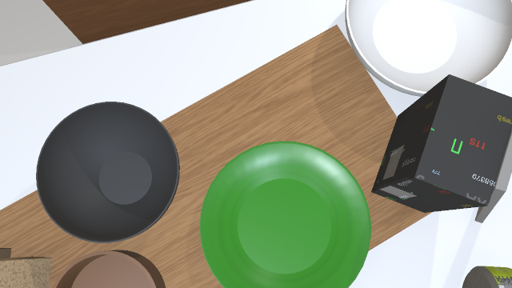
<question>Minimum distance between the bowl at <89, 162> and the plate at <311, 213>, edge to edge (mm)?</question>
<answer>34</answer>
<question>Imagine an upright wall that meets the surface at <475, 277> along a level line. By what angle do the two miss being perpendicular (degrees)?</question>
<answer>90</answer>
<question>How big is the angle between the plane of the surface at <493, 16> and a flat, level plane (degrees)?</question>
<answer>57</answer>
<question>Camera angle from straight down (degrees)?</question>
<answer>10</answer>
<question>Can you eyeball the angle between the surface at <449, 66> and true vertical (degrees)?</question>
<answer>60</answer>
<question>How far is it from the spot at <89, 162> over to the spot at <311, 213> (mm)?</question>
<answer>249</answer>
